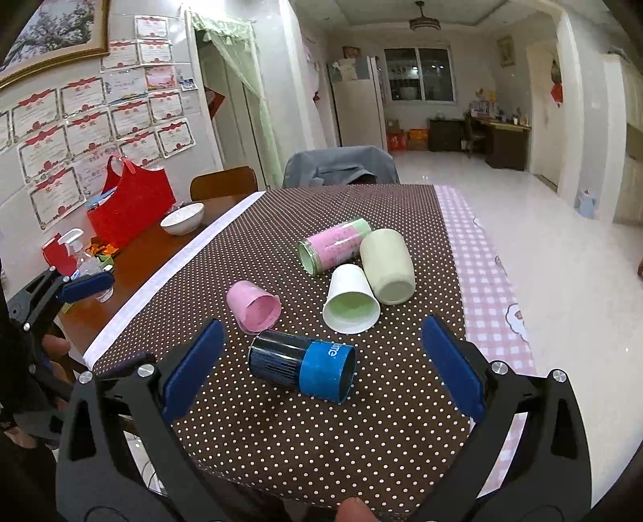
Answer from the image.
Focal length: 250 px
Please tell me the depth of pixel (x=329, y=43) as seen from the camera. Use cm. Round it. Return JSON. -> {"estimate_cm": 318}
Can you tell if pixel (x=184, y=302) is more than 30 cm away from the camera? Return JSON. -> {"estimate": true}
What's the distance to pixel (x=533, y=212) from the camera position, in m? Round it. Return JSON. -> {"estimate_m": 1.78}
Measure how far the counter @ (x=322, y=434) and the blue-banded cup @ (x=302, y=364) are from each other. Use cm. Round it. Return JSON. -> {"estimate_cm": 9}
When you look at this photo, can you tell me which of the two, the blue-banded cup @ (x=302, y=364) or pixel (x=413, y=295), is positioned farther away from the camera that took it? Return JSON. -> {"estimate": "pixel (x=413, y=295)"}
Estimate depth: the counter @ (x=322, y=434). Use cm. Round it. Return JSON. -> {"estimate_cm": 21}
